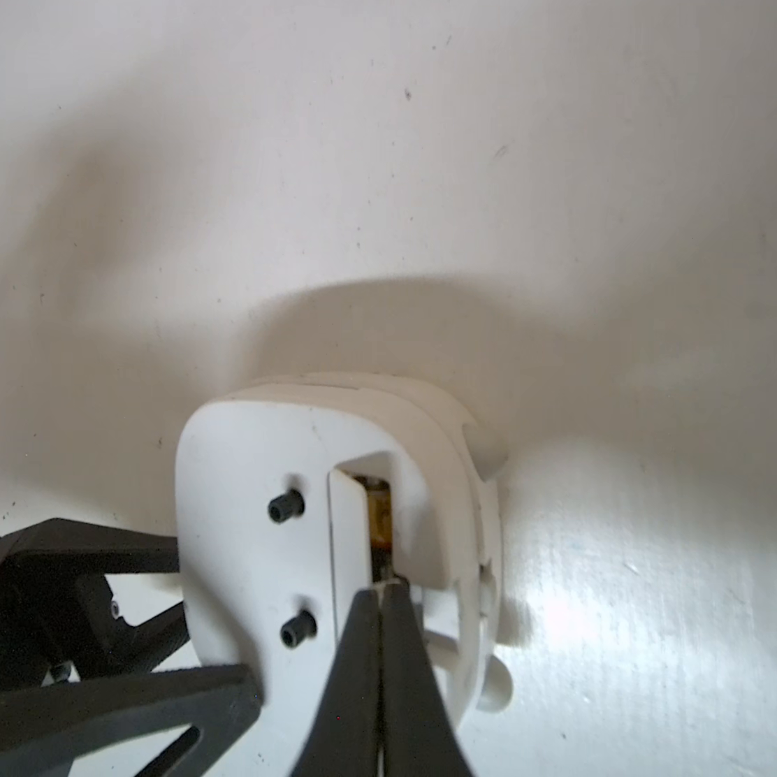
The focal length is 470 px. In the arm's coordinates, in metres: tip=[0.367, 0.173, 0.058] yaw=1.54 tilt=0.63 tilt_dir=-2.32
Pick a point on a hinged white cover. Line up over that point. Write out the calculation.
Hinged white cover: at (349, 541)
Going straight down, the gripper lands at: (453, 527)
Offset right in the image ≈ -0.010 m
Offset up in the image ≈ 0.010 m (as if seen from straight overhead; perspective puts the point's pixel below the landing spot)
Image right, in the arm's axes = (cos(yaw), sin(yaw)) = (cos(1.54), sin(1.54)) = (0.031, 1.000)
Image up, in the arm's axes = (-sin(yaw), cos(yaw)) = (-1.000, 0.031)
Move = offset right × image right + offset up × image up = -0.010 × (0.031, 1.000) + 0.010 × (-1.000, 0.031) = (-0.010, -0.010) m
Target = tip + move = (0.367, 0.173) + (-0.010, -0.010) = (0.357, 0.163) m
Length of the move = √((-0.010)² + (-0.010)²) = 0.014 m
Already lined up (within 0.02 m)? 0.014 < 0.02, so yes
